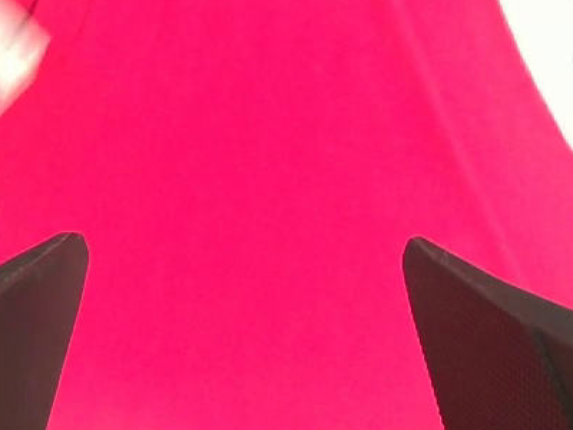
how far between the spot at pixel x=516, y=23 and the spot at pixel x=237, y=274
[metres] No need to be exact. about 0.27 m
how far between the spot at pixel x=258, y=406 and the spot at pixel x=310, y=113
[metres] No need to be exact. about 0.20 m
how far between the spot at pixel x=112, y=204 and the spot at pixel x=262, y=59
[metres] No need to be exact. about 0.11 m
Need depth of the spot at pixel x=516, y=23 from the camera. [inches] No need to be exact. about 16 in
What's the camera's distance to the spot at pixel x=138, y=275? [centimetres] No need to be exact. about 30 cm
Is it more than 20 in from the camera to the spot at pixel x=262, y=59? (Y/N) N
